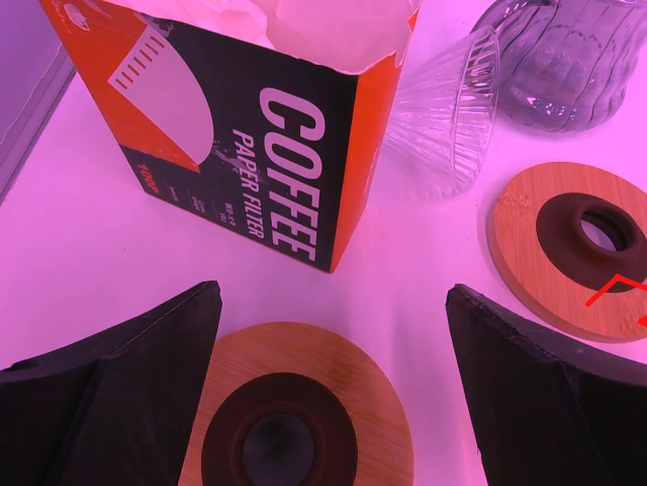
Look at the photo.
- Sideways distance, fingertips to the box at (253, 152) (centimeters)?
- 3.5 cm to the left
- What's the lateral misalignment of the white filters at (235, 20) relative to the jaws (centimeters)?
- 4.3 cm to the left
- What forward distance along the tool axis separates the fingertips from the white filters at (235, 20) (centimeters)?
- 10.3 cm
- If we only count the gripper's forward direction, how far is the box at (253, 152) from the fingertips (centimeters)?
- 6.0 cm
